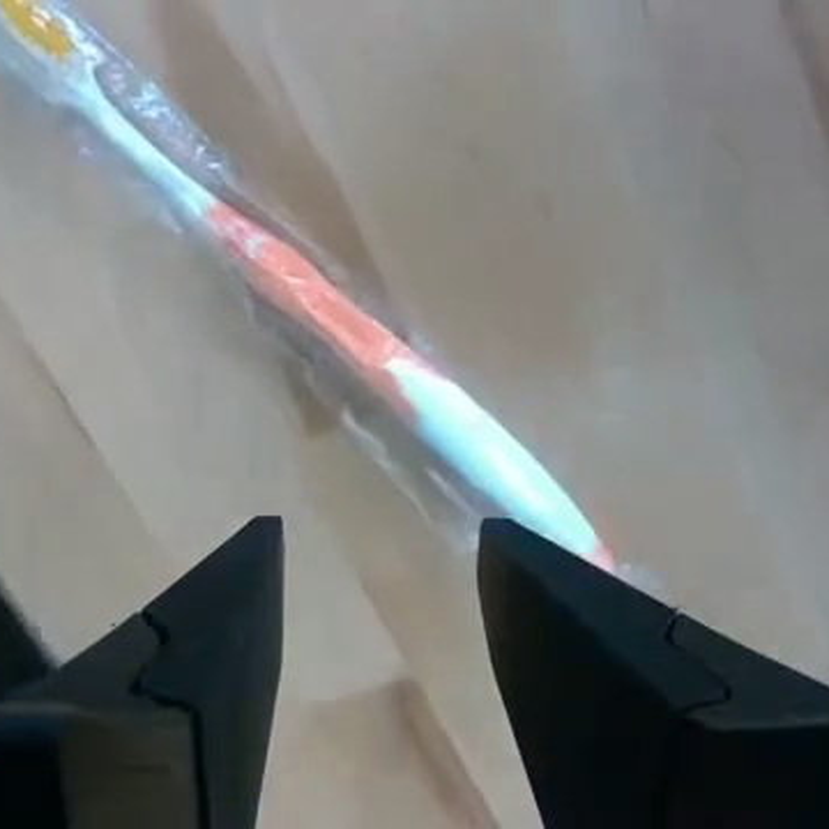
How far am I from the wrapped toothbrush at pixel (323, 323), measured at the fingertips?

Around 2.9in to the wrapped toothbrush at pixel (323, 323).

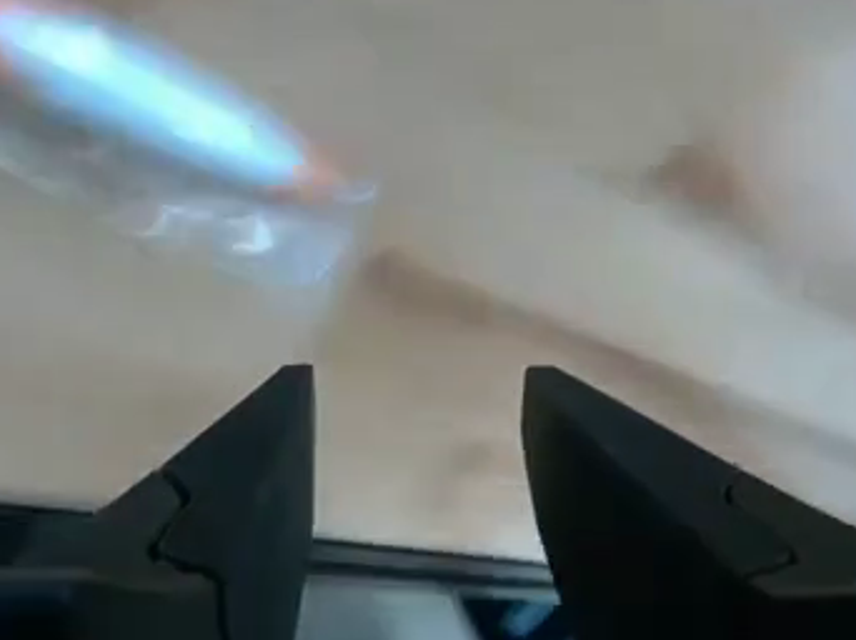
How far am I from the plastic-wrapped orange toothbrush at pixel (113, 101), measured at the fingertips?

Around 3.4in to the plastic-wrapped orange toothbrush at pixel (113, 101).

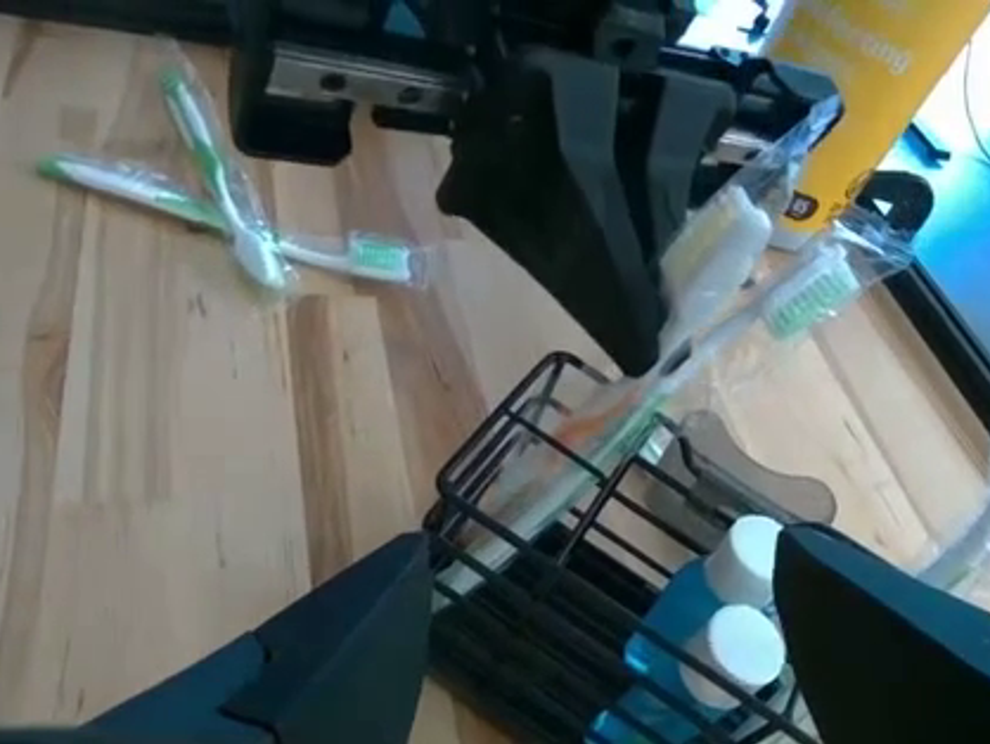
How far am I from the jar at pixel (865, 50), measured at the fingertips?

Around 16.6in to the jar at pixel (865, 50).

